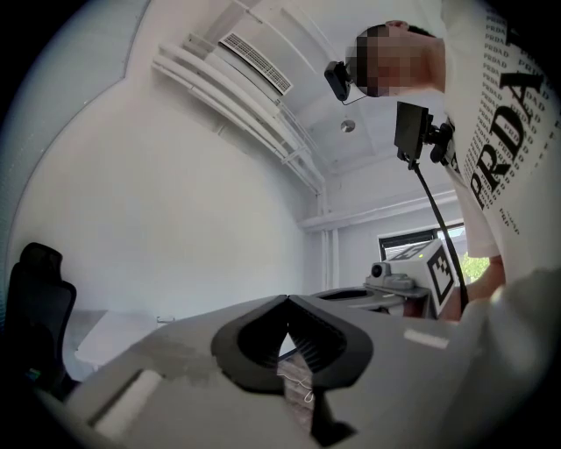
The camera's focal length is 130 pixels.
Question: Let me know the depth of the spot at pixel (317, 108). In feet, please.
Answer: 5 feet

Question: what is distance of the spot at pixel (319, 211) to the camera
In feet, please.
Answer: 8 feet

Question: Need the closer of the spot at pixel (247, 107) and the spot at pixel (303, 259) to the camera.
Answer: the spot at pixel (247, 107)

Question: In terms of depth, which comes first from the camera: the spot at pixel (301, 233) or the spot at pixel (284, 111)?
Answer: the spot at pixel (284, 111)

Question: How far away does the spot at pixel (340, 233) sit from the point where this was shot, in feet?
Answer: 7 feet

